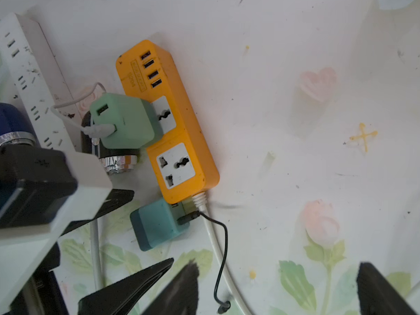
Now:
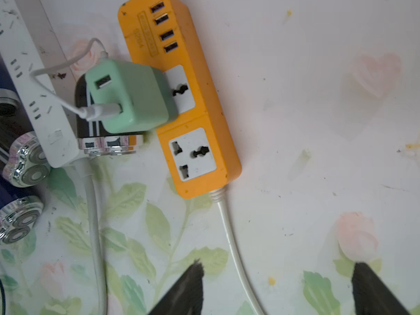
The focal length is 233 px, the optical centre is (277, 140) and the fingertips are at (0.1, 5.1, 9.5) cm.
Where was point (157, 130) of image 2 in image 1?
[146, 149]
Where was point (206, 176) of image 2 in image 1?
[187, 182]
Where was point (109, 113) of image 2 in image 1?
[106, 131]
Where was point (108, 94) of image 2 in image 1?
[106, 118]
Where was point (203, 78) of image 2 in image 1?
[183, 104]
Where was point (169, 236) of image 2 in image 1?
[160, 245]
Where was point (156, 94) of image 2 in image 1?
[144, 118]
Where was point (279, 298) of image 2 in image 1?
[260, 291]
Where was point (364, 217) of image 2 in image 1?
[324, 204]
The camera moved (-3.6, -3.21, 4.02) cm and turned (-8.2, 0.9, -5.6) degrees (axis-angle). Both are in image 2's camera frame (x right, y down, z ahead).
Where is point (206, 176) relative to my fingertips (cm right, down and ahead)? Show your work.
Match in image 1: (187, 182)
Lens distortion: small
With the camera's turn undone = (187, 182) rotated by (8.2, -0.9, 5.6) degrees = (182, 139)
Disparity in y = 139 - 176 = -37 px
Pixels from centre = 139 - 140 = -1 px
Depth = (focal length · move down - pixels from centre · move ahead) / disparity = (233 · (-3.21) - (-1) · 4.02) / (-37) = (-747.93 - (-4.02)) / (-37) = -743.91 / (-37) = 20.1 cm
Right of the camera ≈ -6.2 cm
Down from the camera ≈ 2.9 cm
Offset = (right, down, depth) - fingertips = (-6.2, 2.9, 20.1) - (0.1, 5.1, 9.5) = (-6.3, -2.2, 10.6) cm
Is that point where the fingertips would close? no
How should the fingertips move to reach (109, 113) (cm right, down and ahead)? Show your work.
Match in image 1: (106, 131)
Lens distortion: small
With the camera's turn undone = (106, 131) rotated by (8.2, -0.9, 5.6) degrees = (100, 79)
Disparity in y = 79 - 113 = -34 px
Pixels from centre = 79 - 140 = -61 px
Depth = (focal length · move down - pixels from centre · move ahead) / disparity = (233 · (-3.21) - (-61) · 4.02) / (-34) = (-747.93 - (-245.22)) / (-34) = -502.71 / (-34) = 14.8 cm
Right of the camera = (x - centre x) · depth / focal length = (109 - 277) · 14.8 / 233 = -10.7 cm
Down from the camera = (y - centre y) · depth / focal length = (113 - 140) · 14.8 / 233 = -1.7 cm
Offset = (right, down, depth) - fingertips = (-10.7, -1.7, 14.8) - (0.1, 5.1, 9.5) = (-10.8, -6.8, 5.3) cm
Is that point where the fingertips would close? no
